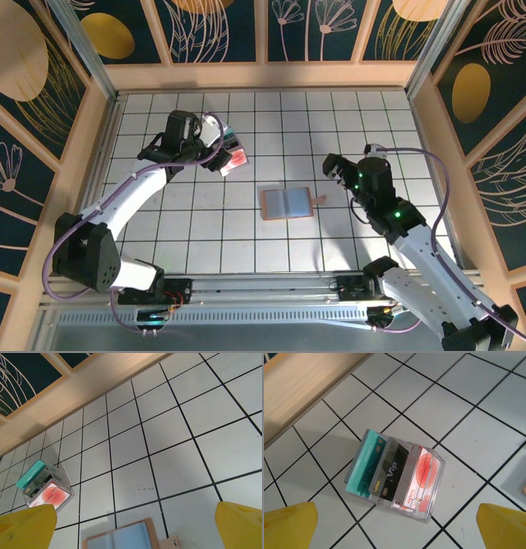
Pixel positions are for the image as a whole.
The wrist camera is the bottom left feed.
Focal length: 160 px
Say the depth of the spot at <187, 371>.
~16 in
What's the range from the camera to the spot at <223, 422>?
~12 in
Camera distance of the spot at <45, 439>?
~25 in
